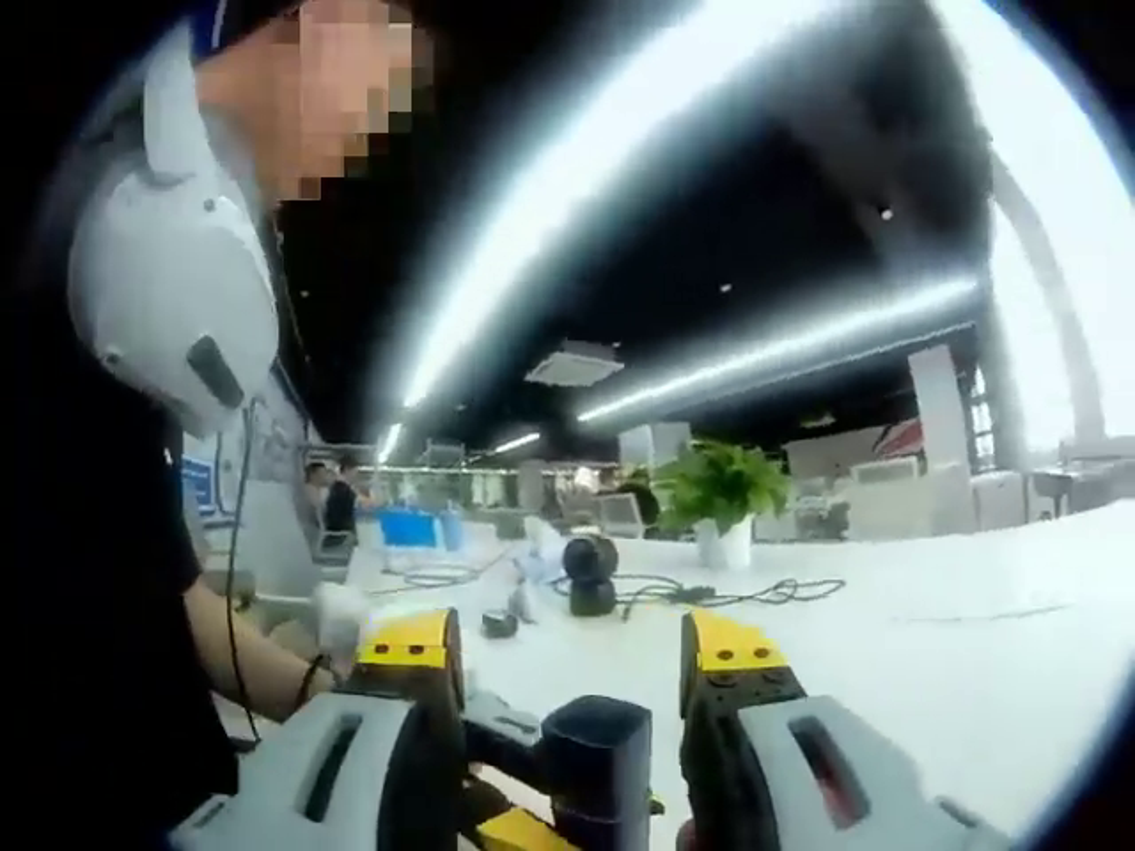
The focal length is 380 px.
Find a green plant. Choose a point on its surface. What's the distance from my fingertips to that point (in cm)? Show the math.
Where the fingertips would meet: at (616, 590), depth: about 12.8 cm
Green plant: at (722, 483), depth: about 81.1 cm
Ahead = object depth - fingertip depth = 81.1 - 12.8 = 68.3 cm
Right of the fingertips: about 30.0 cm
Down from the fingertips: about 4.9 cm
Straight-line distance = sqrt(ahead^2 + right^2 + down^2) = sqrt(68.3^2 + 30.0^2 + 4.9^2) = 74.8 cm
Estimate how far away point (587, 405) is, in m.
5.18
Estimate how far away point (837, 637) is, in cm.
32.7
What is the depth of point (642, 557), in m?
1.09
